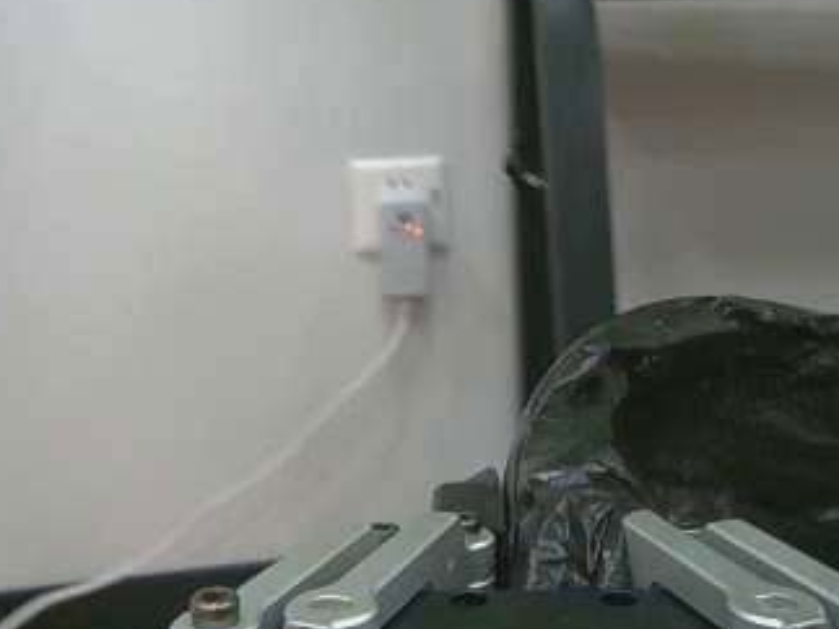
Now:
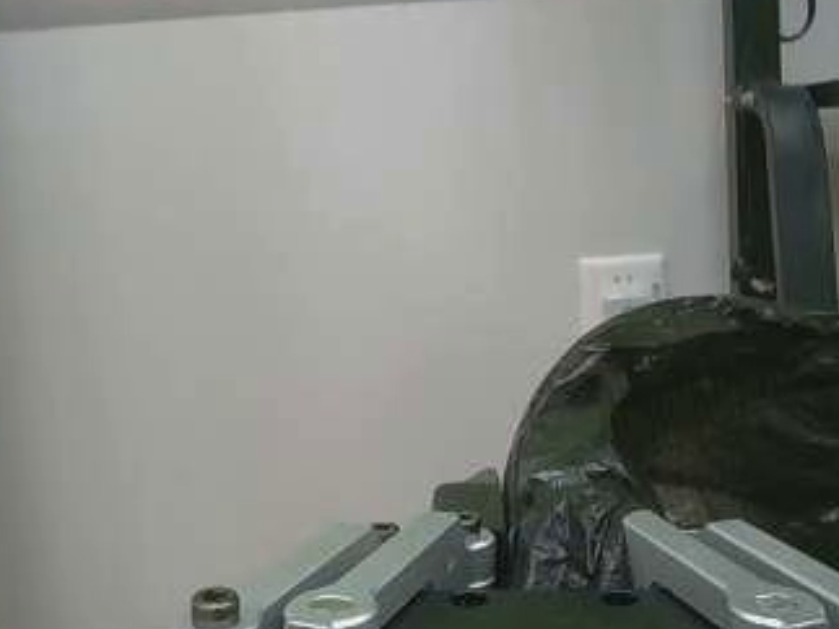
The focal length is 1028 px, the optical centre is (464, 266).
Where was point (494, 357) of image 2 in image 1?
[259, 269]
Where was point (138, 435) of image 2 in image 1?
out of view
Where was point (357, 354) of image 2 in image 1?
[102, 267]
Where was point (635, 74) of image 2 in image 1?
out of view
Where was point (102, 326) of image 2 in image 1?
out of view
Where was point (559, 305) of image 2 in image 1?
[330, 211]
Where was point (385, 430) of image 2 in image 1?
[137, 351]
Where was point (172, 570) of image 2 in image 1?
out of view
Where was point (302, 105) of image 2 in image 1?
out of view
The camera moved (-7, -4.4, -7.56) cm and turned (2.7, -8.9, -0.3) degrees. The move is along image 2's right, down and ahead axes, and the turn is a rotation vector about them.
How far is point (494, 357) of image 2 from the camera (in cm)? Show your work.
Match in image 1: (259, 269)
Lens distortion: small
Without the rotation = (259, 269) rotated by (-2.7, 8.9, 0.3) degrees = (421, 316)
Parallax in x = 421 − 494 = -73 px
Pixels from centre = 421 − 464 = -43 px
Depth = (focal length × move right − pixels from centre × move ahead) / parallax = (1028 × (-7) − (-43) × (-7.56)) / (-73) = (-7196 − 325.08) / (-73) = -7521.08 / (-73) = 103.0 cm
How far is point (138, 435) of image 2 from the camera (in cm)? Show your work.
Match in image 1: out of view, so can't triangulate
Depth ≈ 102.5 cm
